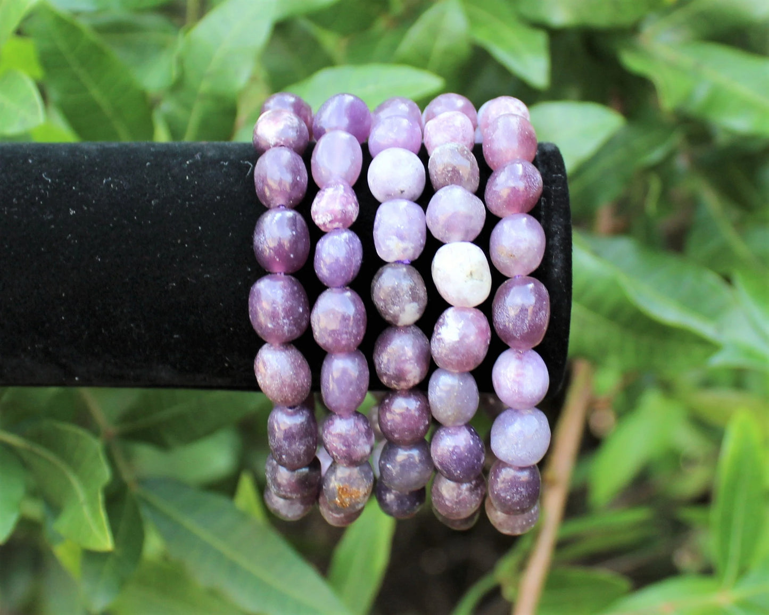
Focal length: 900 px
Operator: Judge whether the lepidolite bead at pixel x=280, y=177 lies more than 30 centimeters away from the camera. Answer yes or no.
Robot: no
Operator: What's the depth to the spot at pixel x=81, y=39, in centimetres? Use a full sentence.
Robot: The spot at pixel x=81, y=39 has a depth from the camera of 17.9 centimeters.
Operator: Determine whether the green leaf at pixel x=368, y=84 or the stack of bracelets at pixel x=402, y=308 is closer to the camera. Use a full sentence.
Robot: Out of the green leaf at pixel x=368, y=84 and the stack of bracelets at pixel x=402, y=308, closest to the camera is the stack of bracelets.
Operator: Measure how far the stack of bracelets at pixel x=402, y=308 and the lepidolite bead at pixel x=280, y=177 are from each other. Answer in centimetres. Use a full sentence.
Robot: The Euclidean distance from the stack of bracelets at pixel x=402, y=308 to the lepidolite bead at pixel x=280, y=177 measures 3.0 centimeters.
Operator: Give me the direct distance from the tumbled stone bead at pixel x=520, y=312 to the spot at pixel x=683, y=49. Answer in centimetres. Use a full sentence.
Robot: The distance of the tumbled stone bead at pixel x=520, y=312 from the spot at pixel x=683, y=49 is about 10.5 centimeters.
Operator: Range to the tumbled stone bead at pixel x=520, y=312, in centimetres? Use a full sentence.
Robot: The estimated depth of the tumbled stone bead at pixel x=520, y=312 from the camera is 14.8 centimeters.
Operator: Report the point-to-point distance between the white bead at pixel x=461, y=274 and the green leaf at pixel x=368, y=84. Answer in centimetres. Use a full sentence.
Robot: The white bead at pixel x=461, y=274 and the green leaf at pixel x=368, y=84 sit about 5.5 centimeters from each other.
